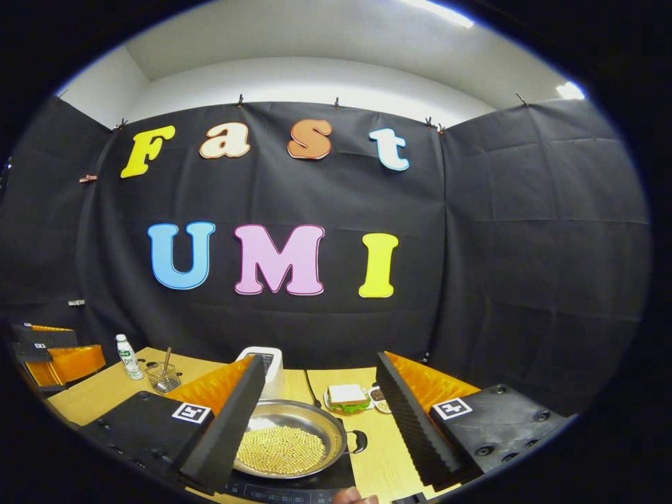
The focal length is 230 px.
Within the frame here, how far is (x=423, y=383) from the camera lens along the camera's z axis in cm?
8.9

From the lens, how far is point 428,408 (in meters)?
0.066

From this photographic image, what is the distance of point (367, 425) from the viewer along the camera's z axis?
41.3cm

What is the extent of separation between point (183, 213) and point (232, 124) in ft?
1.835

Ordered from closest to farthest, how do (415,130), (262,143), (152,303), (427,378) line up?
(427,378) → (152,303) → (262,143) → (415,130)

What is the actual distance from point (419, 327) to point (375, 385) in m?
0.469

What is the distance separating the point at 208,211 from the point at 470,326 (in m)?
1.297

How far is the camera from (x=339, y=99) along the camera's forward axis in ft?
3.496

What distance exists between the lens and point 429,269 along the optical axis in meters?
1.015

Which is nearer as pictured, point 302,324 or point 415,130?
point 302,324

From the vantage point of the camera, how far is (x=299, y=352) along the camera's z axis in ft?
2.897

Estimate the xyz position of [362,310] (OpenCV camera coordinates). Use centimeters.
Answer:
(12.0, 28.6, 94.5)

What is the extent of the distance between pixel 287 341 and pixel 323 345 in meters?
0.159

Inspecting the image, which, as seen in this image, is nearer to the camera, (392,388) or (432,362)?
(392,388)

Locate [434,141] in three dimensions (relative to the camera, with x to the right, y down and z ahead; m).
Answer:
(0.596, -0.741, 1.093)

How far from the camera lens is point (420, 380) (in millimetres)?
93

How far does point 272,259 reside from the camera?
0.895 metres
